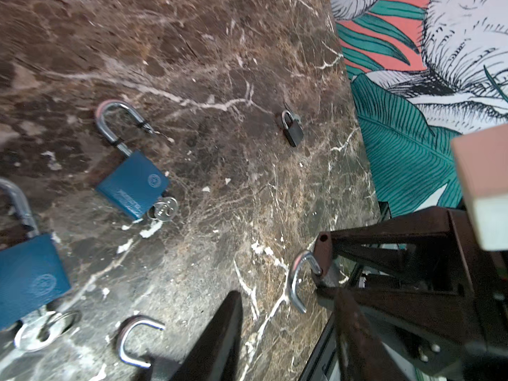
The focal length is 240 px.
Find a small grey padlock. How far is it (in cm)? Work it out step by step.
Location: (293, 131)
Edge pixels: (284, 111), (298, 144)
Size in pixels = √((298 - 284)² + (144 - 111)²) = 36 px
Physical size ≈ 5.2 cm
Depth = focal length · physical size / size in pixels = 240 · 5.2 / 36 = 34.7 cm
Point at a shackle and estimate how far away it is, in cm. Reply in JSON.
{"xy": [5, 184], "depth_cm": 12.8}
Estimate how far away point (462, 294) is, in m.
0.125
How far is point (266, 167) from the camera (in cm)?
31.2
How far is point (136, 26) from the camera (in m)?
0.205
